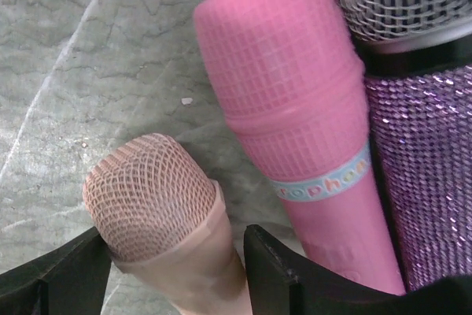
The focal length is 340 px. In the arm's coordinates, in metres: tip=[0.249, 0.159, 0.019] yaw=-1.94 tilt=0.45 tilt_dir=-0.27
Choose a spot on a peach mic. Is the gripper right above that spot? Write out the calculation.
Peach mic: at (155, 193)
Going straight down, the gripper lands at: (178, 230)
Error right in the picture ≈ -0.006 m
Error up in the picture ≈ 0.027 m
Picture right, in the arm's axes = (cos(yaw), sin(yaw)) = (cos(-1.94), sin(-1.94)) = (-0.361, -0.933)
Picture up, in the arm's axes = (-sin(yaw), cos(yaw)) = (0.933, -0.361)
Move = error right * picture right + error up * picture up = -0.006 * (-0.361, -0.933) + 0.027 * (0.933, -0.361) = (0.027, -0.004) m
Goal = tip + move = (0.249, 0.159) + (0.027, -0.004) = (0.276, 0.155) m
Length of the move = sqrt(0.027^2 + (-0.004)^2) = 0.027 m
Lined up (within 0.02 m)? 0.027 >= 0.02, so no
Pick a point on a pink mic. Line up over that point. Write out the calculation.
Pink mic: at (293, 87)
Going straight down, the gripper lands at: (178, 230)
Error right in the picture ≈ 0.035 m
Error up in the picture ≈ 0.064 m
Picture right, in the arm's axes = (cos(yaw), sin(yaw)) = (cos(-1.94), sin(-1.94)) = (-0.361, -0.933)
Picture up, in the arm's axes = (-sin(yaw), cos(yaw)) = (0.933, -0.361)
Move = error right * picture right + error up * picture up = 0.035 * (-0.361, -0.933) + 0.064 * (0.933, -0.361) = (0.047, -0.056) m
Goal = tip + move = (0.249, 0.159) + (0.047, -0.056) = (0.296, 0.103) m
Length of the move = sqrt(0.047^2 + (-0.056)^2) = 0.073 m
Lined up already (within 0.02 m)? 0.073 >= 0.02, so no
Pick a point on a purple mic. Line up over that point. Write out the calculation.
Purple mic: at (449, 157)
Going straight down, the gripper lands at: (178, 230)
Error right in the picture ≈ 0.088 m
Error up in the picture ≈ 0.042 m
Picture right, in the arm's axes = (cos(yaw), sin(yaw)) = (cos(-1.94), sin(-1.94)) = (-0.361, -0.933)
Picture up, in the arm's axes = (-sin(yaw), cos(yaw)) = (0.933, -0.361)
Move = error right * picture right + error up * picture up = 0.088 * (-0.361, -0.933) + 0.042 * (0.933, -0.361) = (0.007, -0.097) m
Goal = tip + move = (0.249, 0.159) + (0.007, -0.097) = (0.256, 0.062) m
Length of the move = sqrt(0.007^2 + (-0.097)^2) = 0.097 m
Lined up already (within 0.02 m)? 0.097 >= 0.02, so no
